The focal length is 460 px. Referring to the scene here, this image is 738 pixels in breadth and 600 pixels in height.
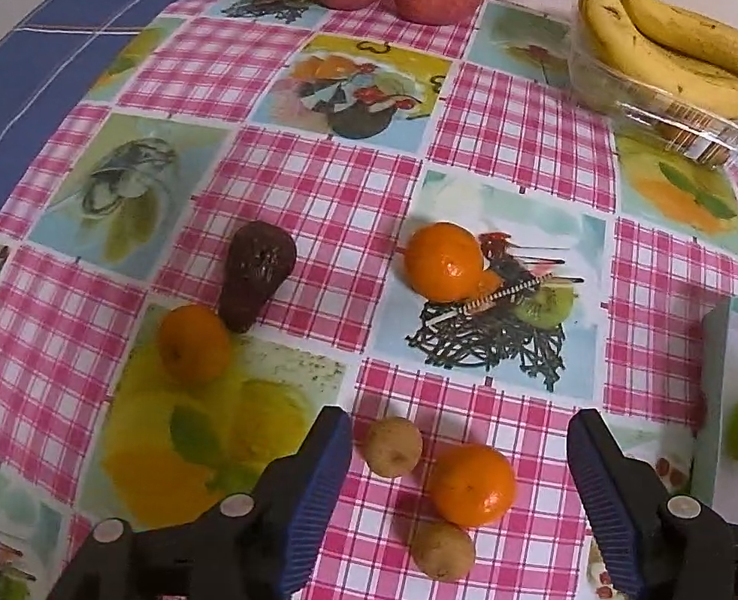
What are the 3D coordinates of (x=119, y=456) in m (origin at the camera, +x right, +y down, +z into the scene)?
(-0.126, 0.075, 0.195)

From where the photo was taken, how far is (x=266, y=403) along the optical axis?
0.688 feet

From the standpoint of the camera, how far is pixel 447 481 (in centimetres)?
17.0

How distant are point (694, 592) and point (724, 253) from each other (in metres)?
0.282

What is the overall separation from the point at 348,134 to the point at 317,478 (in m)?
0.232

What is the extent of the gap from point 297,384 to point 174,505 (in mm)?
85

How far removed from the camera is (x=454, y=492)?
0.551 feet

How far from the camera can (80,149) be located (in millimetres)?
279

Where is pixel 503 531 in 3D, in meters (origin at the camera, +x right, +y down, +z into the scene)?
(0.057, 0.105, 0.184)

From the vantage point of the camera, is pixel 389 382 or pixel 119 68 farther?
pixel 119 68

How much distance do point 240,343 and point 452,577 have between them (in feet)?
0.471

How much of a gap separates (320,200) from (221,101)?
0.118 meters

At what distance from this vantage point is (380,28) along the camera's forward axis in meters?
0.341

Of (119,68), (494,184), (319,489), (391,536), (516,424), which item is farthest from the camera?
(119,68)

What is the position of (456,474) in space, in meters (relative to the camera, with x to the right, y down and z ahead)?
(0.033, 0.069, 0.170)

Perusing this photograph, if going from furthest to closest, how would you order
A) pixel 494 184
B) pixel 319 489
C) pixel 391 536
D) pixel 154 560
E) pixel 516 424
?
pixel 494 184 → pixel 516 424 → pixel 391 536 → pixel 319 489 → pixel 154 560

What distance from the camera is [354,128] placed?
279 mm

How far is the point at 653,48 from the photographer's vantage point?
23.8 cm

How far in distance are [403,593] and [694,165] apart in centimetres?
35.5

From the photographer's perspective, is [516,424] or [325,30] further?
[325,30]

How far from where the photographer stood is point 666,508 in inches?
2.58

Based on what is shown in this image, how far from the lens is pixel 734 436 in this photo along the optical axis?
18.2cm

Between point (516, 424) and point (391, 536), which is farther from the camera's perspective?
point (516, 424)
